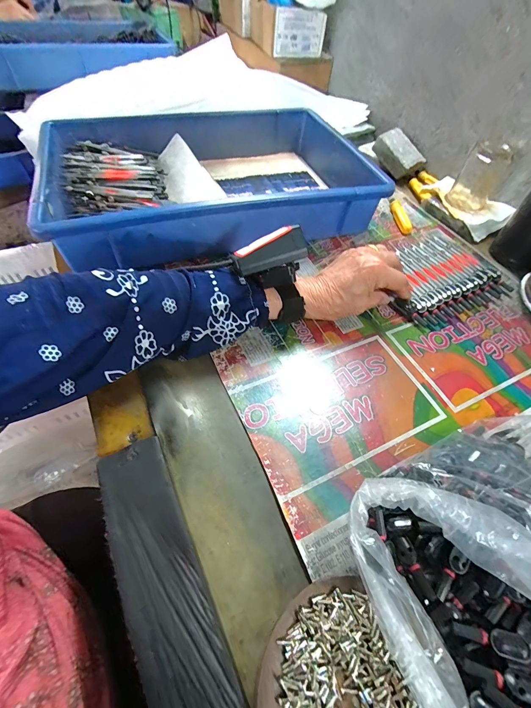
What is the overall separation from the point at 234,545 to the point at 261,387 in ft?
0.434

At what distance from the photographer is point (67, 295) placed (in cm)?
22.4

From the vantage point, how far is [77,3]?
1042mm

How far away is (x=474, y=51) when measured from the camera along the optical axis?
1.438 ft

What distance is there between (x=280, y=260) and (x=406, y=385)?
0.176 m

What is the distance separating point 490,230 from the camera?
45.9 cm

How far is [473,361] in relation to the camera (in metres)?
0.334

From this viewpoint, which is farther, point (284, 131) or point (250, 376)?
point (284, 131)

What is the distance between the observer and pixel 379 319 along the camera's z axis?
36.1 centimetres

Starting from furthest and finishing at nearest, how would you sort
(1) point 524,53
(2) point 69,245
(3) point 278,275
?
(1) point 524,53
(2) point 69,245
(3) point 278,275

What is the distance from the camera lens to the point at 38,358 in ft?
0.660

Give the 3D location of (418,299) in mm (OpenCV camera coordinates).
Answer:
(182, -65, 366)

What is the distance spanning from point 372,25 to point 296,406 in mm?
720

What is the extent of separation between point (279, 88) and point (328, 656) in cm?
75.5

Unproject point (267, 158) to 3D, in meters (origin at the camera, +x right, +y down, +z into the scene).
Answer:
(0.004, -0.365, 0.572)

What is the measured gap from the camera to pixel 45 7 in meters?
1.032

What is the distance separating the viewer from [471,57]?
1.457 ft

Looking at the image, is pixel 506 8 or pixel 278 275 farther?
pixel 506 8

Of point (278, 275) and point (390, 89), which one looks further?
point (390, 89)

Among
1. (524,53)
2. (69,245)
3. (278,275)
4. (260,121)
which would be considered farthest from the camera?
(260,121)

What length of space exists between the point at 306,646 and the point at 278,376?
19.7cm

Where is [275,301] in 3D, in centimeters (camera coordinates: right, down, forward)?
(1.0, -5.1, 30.0)

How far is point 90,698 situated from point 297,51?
0.985m
